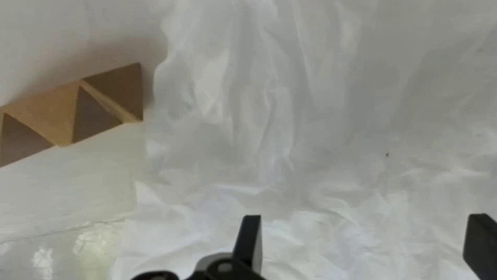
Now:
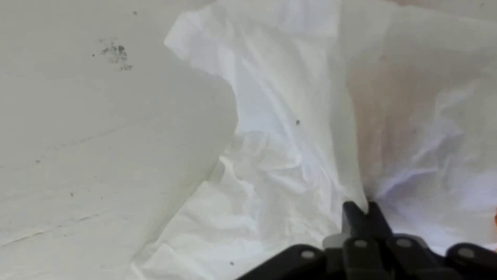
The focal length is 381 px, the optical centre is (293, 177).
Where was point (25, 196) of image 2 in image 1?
[307, 141]
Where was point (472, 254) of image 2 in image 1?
on the gripper
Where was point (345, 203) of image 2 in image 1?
moved
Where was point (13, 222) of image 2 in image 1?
[290, 165]
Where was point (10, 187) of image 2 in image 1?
[295, 129]
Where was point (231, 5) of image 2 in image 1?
out of view
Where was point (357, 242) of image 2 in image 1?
on the gripper
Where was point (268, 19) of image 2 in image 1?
out of view
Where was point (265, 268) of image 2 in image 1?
on the gripper
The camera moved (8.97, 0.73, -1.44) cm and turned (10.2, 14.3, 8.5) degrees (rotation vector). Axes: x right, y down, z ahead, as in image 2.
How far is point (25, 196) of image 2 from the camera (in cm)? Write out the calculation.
In image 1: (307, 141)
Lens distortion: small
Without the rotation = (307, 141) rotated by (-10.2, -14.3, -8.5) degrees = (210, 215)
Disparity in x = 210 - 25 = 185 px
Pixels from centre = 210 - 293 = -83 px
Depth = (focal length × move right - pixels from centre × move ahead) / disparity = (381 × 8.97 - (-83) × (-1.44)) / 185 = (3417.57 - 119.52) / 185 = 3298.05 / 185 = 17.8 cm
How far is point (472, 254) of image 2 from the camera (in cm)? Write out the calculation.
In image 1: it moves with the camera, so can't triangulate
Depth ≈ 11.9 cm
